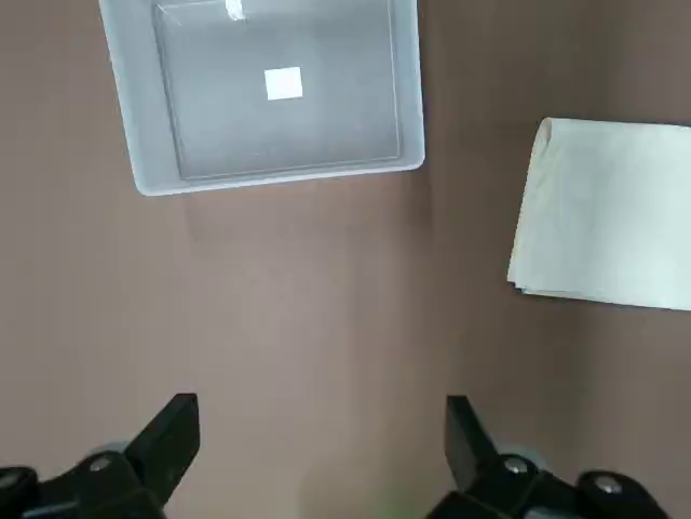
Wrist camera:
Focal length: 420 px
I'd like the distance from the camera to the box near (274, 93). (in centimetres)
around 54.3 cm
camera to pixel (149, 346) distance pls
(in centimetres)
around 61.0 cm
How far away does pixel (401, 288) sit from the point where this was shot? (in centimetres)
around 58.9 cm
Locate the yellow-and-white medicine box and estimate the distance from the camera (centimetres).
not found
